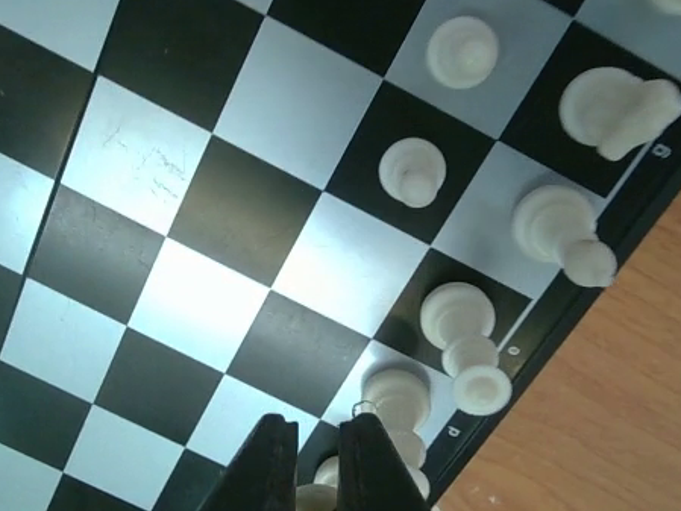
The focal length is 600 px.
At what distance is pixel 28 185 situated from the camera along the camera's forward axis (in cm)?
15.5

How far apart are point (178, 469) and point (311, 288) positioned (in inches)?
3.08

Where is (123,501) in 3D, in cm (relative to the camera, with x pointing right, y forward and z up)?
(-7.2, 19.6, -8.1)

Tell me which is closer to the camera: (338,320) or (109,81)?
(109,81)

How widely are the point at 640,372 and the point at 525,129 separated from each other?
9.2 cm

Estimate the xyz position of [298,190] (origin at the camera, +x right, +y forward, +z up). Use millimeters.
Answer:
(-11, 152, 17)

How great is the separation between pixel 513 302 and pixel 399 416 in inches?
1.71

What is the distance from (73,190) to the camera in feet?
0.508

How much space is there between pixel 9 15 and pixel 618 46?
0.475 feet

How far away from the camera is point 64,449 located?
18.9 cm

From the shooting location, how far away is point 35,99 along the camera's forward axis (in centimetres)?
14.6

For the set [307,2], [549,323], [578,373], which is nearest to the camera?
[307,2]

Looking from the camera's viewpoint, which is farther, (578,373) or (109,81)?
(578,373)

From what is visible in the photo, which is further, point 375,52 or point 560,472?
point 560,472

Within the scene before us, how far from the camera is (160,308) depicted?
16.7cm

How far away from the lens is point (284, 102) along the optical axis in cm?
14.4

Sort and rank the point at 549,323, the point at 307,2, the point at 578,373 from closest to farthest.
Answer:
the point at 307,2, the point at 549,323, the point at 578,373

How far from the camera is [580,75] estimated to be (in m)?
0.137

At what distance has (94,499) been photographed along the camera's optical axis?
19.6 cm

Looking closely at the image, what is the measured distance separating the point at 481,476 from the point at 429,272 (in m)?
0.087

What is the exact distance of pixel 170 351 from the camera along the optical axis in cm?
17.2

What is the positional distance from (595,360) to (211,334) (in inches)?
4.59

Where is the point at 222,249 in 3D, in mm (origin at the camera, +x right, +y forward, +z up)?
(-32, 159, 2)
